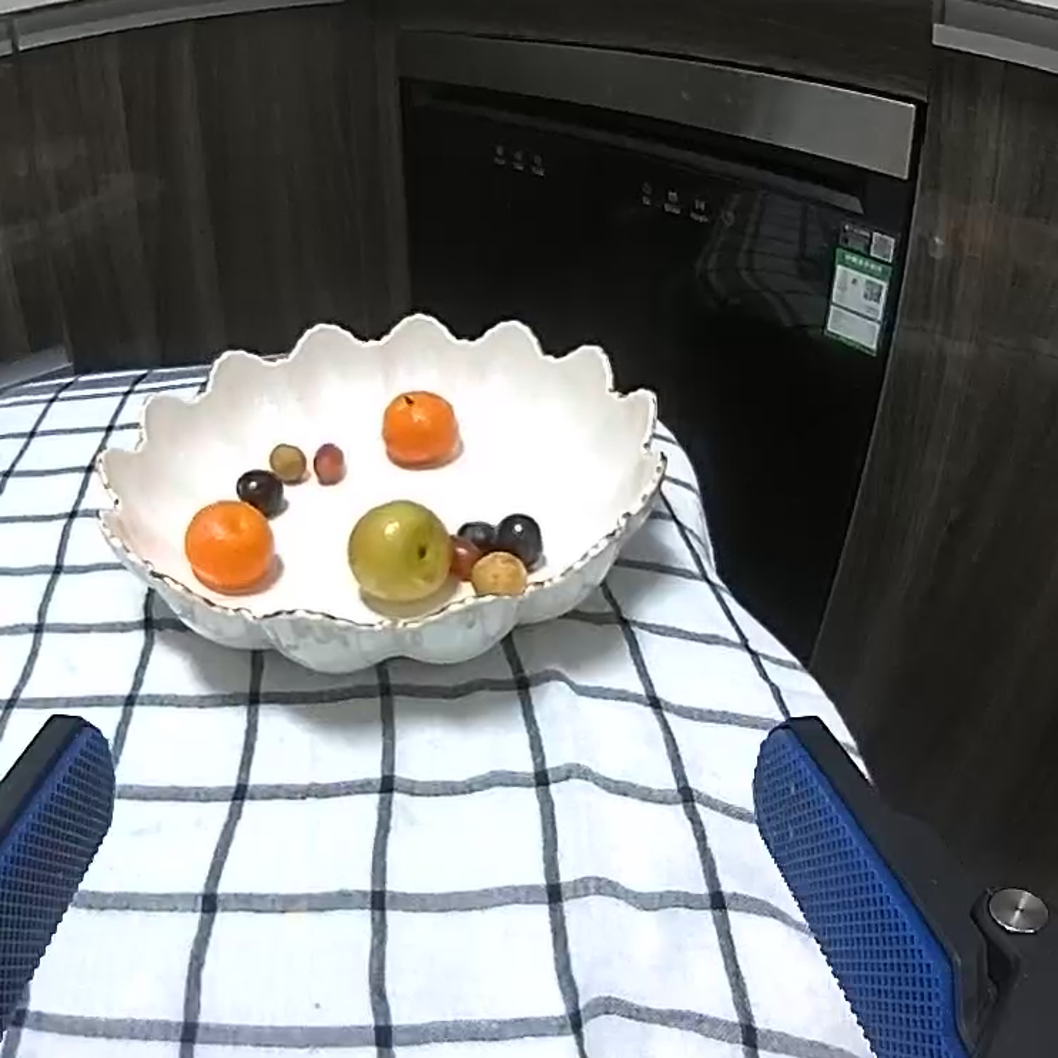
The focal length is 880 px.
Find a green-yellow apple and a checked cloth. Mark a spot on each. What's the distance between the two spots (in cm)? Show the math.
Green-yellow apple: at (401, 553), depth ≈ 39.4 cm
Checked cloth: at (365, 831), depth ≈ 31.2 cm
Offset in the image plane ≈ 10.0 cm
Depth offset = 39.4 − 31.2 = 8.2 cm
Total distance = √(offset in the image plane² + depth offset²) = √(10.0² + 8.2²) = 12.9 cm
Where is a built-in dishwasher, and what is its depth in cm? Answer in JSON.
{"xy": [650, 233], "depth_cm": 68.4}
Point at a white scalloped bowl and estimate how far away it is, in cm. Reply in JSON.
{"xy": [608, 432], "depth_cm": 46.5}
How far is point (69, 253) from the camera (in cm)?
81.2
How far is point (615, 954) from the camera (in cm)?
25.4
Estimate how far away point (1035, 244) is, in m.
0.411
